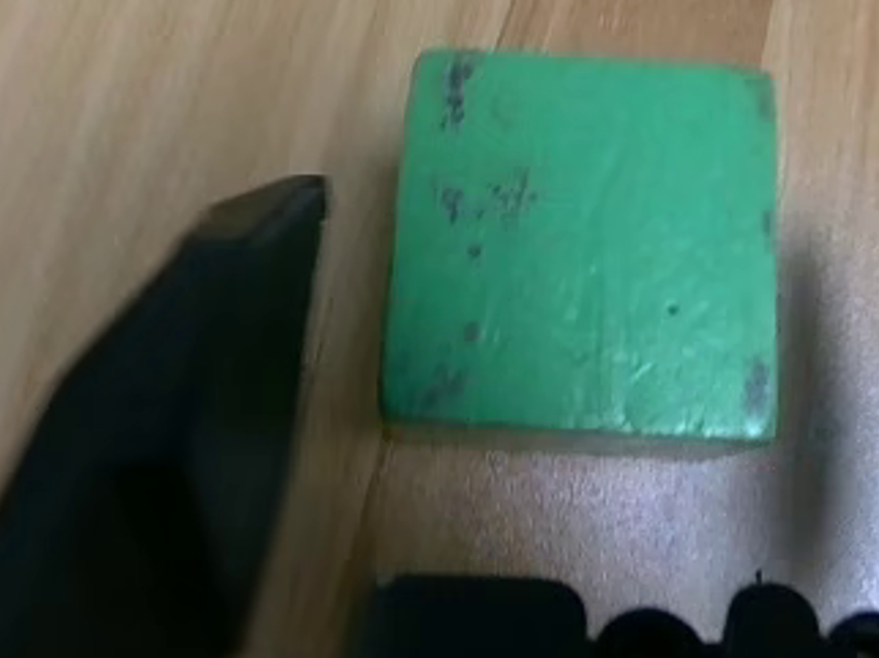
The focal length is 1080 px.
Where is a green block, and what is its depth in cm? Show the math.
Pixel: (585, 227)
Opposite edges: (397, 238), (773, 267)
Apparent span = √((773 − 397)² + (267 − 238)²) = 377 px
Actual span ≈ 3.7 cm
Depth = focal length × actual span ÷ apparent span = 1080 × 3.7 ÷ 377 = 10.6 cm
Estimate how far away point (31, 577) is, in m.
0.07
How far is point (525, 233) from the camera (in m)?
0.11
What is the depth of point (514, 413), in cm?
10.0
